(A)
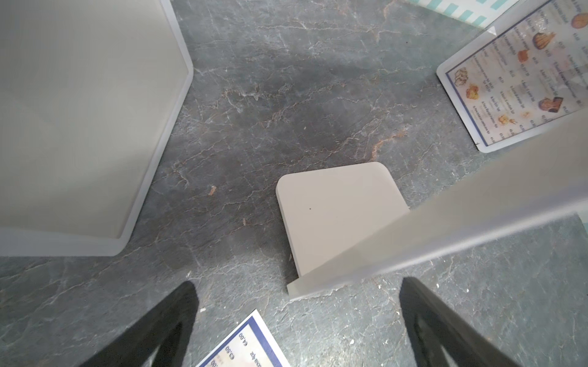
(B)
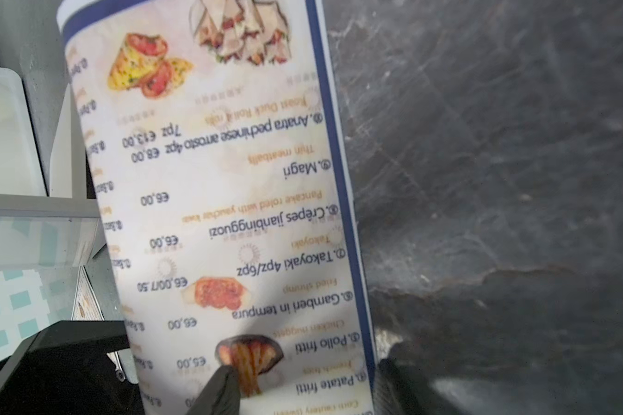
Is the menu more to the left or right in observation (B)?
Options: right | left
left
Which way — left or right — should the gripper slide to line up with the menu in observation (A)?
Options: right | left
right
